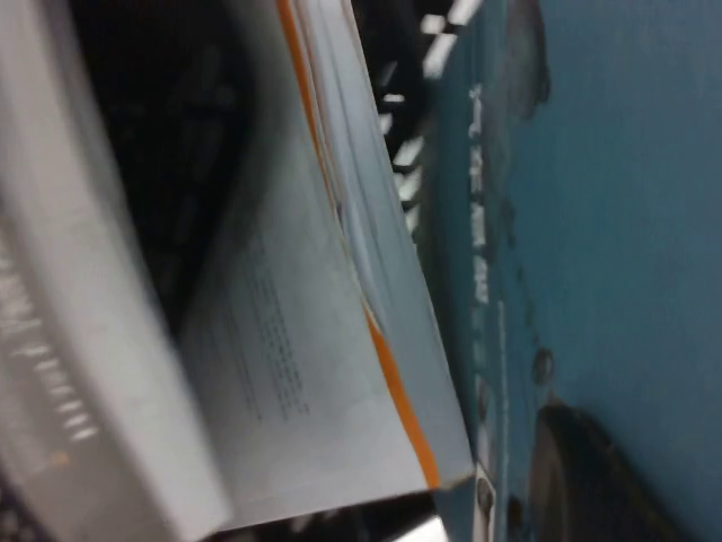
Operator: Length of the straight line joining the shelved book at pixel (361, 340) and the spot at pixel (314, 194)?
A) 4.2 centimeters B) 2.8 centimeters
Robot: A)
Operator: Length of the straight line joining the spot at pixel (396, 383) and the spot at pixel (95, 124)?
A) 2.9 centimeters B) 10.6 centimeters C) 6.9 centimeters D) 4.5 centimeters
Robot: B)
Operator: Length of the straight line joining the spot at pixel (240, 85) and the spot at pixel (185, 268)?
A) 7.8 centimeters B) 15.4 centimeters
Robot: A)
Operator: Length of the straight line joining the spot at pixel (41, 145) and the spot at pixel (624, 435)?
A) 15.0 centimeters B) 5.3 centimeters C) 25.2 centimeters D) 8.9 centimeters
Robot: A)
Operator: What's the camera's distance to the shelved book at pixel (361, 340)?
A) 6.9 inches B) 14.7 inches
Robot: A)
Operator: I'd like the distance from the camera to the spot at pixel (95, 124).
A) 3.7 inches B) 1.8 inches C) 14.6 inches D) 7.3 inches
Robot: D)
